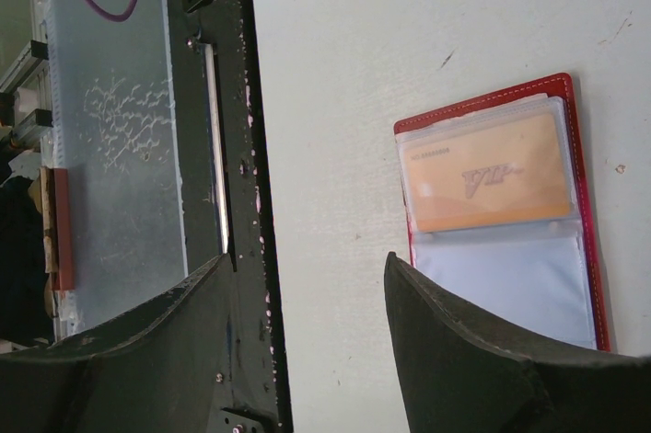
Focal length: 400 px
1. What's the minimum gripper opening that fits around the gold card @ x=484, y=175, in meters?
0.055 meters
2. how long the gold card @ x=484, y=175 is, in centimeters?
8.7 centimeters
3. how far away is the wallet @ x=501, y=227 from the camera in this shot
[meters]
0.226 meters
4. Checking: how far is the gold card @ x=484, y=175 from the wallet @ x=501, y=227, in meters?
0.031 meters
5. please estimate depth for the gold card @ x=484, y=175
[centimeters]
22.8 centimeters
